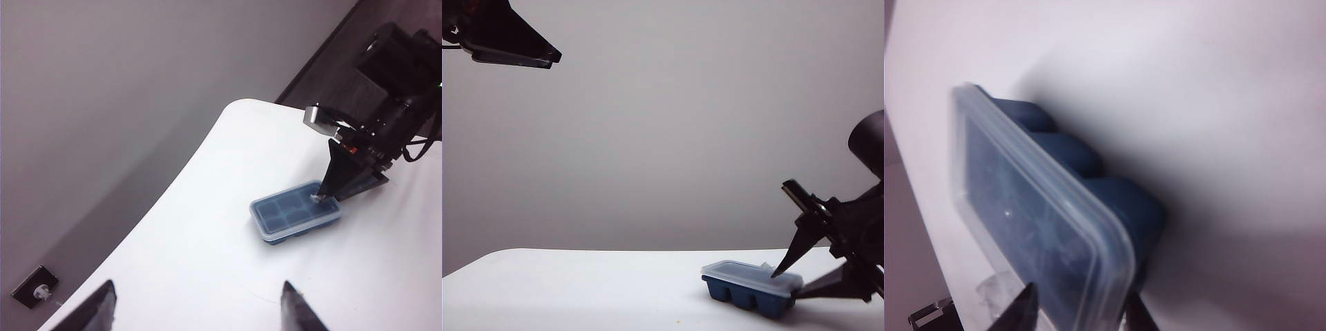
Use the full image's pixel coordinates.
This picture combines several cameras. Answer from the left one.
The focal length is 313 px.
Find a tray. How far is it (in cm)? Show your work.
Location: (295, 218)
Edge pixels: (257, 225), (325, 198)
Apparent size = sqrt((325 - 257)**2 + (225 - 198)**2) = 73 px
True size ~ 10.2 cm
Distance = focal length * true size / apparent size = 313 * 10.2 / 73 = 43.7 cm
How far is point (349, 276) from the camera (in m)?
0.39
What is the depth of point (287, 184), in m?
0.51
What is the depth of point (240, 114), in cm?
65.1
